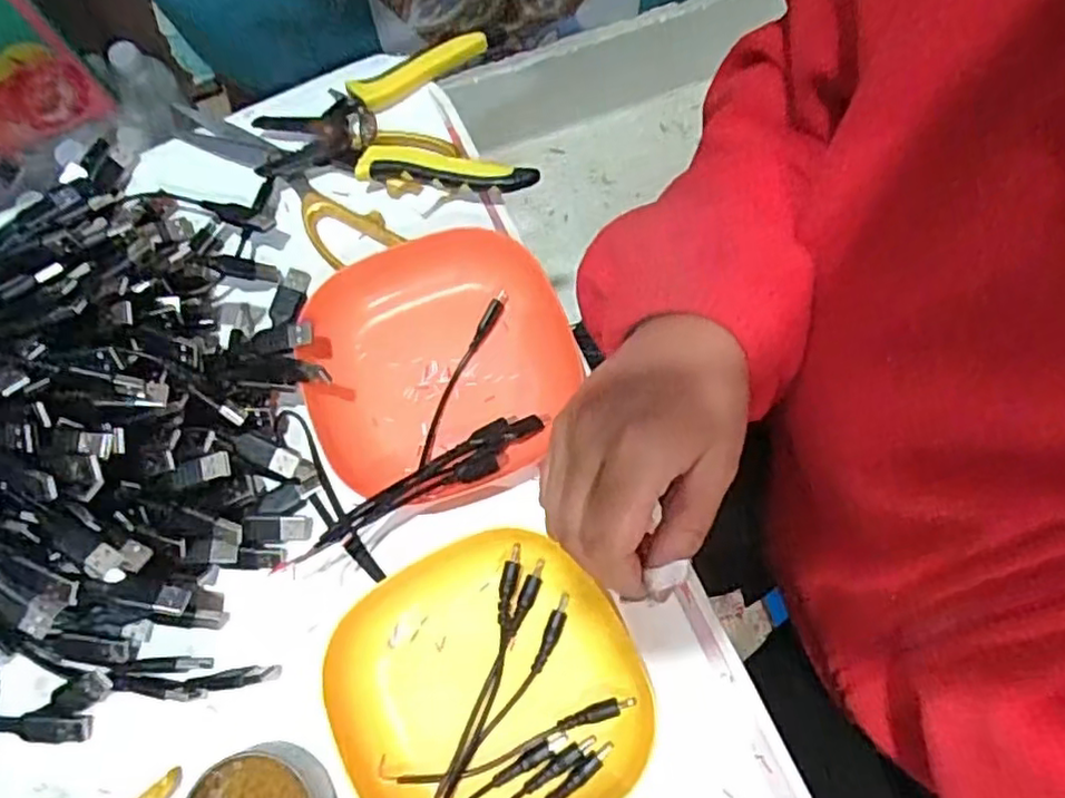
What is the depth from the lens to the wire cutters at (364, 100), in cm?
44.0
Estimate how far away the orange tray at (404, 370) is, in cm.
39.5
